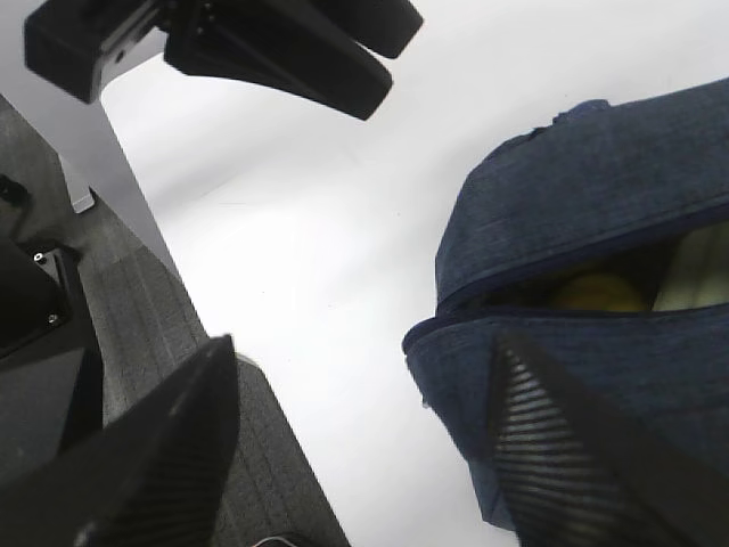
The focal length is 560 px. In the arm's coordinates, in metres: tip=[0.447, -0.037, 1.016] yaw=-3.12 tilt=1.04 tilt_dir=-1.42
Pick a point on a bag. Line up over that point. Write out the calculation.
Bag: at (611, 182)
Spot straight below the gripper: (451, 536)
Offset right in the picture ≈ 0.086 m
Offset up in the picture ≈ 0.097 m
Picture right, in the arm's axes = (cos(yaw), sin(yaw)) = (cos(-3.12), sin(-3.12)) = (-1.000, -0.022)
Picture up, in the arm's axes = (-sin(yaw), cos(yaw)) = (0.022, -1.000)
Move = offset right · picture right + offset up · picture up = 0.086 · (-1.000, -0.022) + 0.097 · (0.022, -1.000) = (-0.084, -0.099) m
Target = tip + move = (0.447, -0.037) + (-0.084, -0.099) = (0.363, -0.136) m
Length of the move = √((-0.084)² + (-0.099)²) = 0.130 m
Lined up to begin with (within 0.02 m)? 0.130 ≥ 0.02, so no
